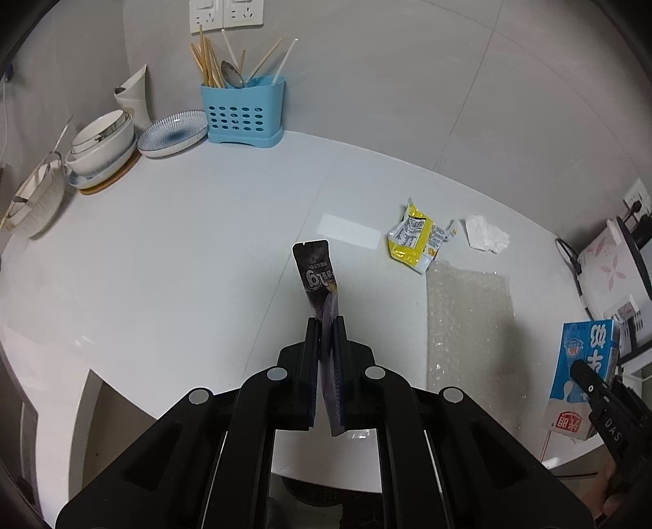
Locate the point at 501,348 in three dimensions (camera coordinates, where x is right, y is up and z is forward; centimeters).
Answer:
(25.7, -11.5, 28.2)

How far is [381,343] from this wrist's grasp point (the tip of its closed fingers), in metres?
0.168

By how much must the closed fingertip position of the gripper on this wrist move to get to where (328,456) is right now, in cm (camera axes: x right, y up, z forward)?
(0.5, -15.8, 7.4)

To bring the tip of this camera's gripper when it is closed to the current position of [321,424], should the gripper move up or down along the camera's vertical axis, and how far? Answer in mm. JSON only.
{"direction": "down", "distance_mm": 125}

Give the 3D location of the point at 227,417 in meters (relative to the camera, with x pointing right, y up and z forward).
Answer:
(-0.028, -0.044, 0.061)

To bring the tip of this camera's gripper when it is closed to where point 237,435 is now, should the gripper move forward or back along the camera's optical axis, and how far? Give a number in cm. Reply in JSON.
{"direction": "back", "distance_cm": 8.3}

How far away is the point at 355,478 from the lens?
0.633 ft

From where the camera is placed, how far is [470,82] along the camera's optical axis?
0.284 metres

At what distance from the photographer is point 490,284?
0.337 m

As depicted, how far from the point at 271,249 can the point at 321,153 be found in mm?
243

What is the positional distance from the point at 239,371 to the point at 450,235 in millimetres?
364

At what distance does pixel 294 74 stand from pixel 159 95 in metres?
0.387

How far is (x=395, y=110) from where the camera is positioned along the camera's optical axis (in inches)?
15.09

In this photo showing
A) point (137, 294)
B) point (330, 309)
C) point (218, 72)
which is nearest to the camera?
point (330, 309)

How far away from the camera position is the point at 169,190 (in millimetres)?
363

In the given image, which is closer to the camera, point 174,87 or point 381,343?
point 381,343

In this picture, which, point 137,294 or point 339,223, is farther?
point 339,223

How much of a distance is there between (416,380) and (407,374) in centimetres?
1.4

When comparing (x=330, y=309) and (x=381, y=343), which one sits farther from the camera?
(x=381, y=343)

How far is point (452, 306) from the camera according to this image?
309mm

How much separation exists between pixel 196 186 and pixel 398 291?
0.361 metres

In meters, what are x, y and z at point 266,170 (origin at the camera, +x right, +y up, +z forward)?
(-0.100, 0.171, 0.407)

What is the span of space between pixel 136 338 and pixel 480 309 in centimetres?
46.3

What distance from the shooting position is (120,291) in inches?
10.36

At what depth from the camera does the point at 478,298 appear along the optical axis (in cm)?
32.0

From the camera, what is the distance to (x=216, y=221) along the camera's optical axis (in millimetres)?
338

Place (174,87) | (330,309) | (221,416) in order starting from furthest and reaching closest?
1. (174,87)
2. (330,309)
3. (221,416)
